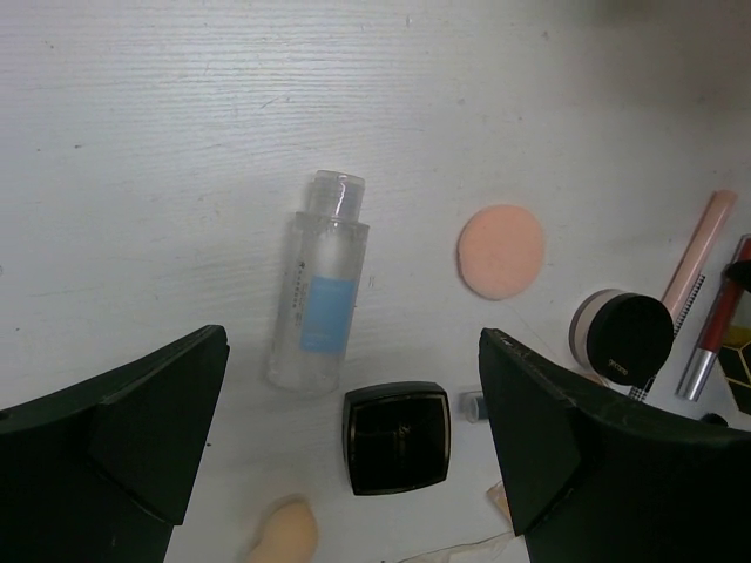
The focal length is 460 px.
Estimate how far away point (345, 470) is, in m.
0.297
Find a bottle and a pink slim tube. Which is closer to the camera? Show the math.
Bottle: pixel (324, 266), depth ≈ 23.5 cm
Pink slim tube: pixel (721, 204), depth ≈ 32.6 cm
Comparison: 23.5 < 32.6
Closer: bottle
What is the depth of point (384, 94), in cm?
26.6
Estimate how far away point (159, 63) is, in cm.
23.7
